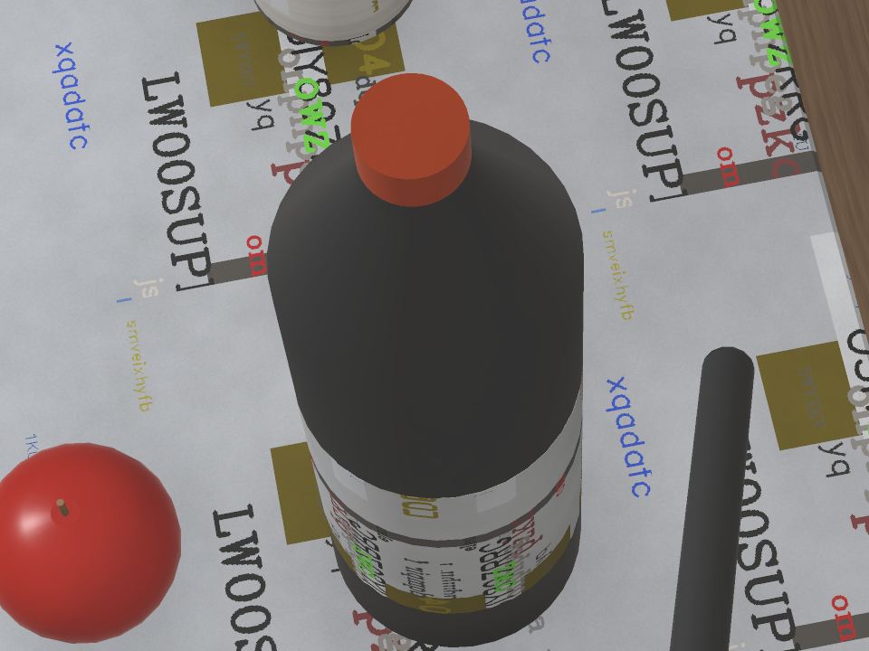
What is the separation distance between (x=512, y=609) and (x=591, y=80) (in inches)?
8.70

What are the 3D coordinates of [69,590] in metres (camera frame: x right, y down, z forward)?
(-0.121, 0.088, 0.924)

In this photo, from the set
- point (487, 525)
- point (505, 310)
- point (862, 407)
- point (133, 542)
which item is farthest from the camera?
point (862, 407)

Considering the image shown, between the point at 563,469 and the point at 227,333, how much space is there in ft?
0.648

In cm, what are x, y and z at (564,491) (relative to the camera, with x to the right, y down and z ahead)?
(4.1, 5.3, 88.4)

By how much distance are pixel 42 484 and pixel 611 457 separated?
203mm

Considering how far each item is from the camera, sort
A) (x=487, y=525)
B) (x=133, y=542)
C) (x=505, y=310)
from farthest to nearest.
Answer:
1. (x=133, y=542)
2. (x=487, y=525)
3. (x=505, y=310)

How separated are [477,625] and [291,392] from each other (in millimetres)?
119

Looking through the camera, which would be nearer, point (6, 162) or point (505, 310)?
point (505, 310)

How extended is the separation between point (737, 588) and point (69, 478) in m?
0.235

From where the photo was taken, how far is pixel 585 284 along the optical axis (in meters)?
1.020

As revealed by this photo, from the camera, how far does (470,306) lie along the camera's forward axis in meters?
0.736

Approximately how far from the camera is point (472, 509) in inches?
32.99

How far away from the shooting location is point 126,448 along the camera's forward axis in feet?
3.289

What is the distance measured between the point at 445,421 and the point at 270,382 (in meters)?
0.250

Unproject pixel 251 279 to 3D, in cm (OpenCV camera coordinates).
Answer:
(-6.8, -1.7, 102.6)

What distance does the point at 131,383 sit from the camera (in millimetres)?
1012

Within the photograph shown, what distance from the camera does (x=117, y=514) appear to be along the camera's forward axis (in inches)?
36.56

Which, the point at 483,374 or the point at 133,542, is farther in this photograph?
the point at 133,542

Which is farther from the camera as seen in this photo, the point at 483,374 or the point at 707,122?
the point at 707,122

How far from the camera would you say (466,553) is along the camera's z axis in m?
0.874

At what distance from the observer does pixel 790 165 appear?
103.5 cm

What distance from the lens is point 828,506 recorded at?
3.221 ft
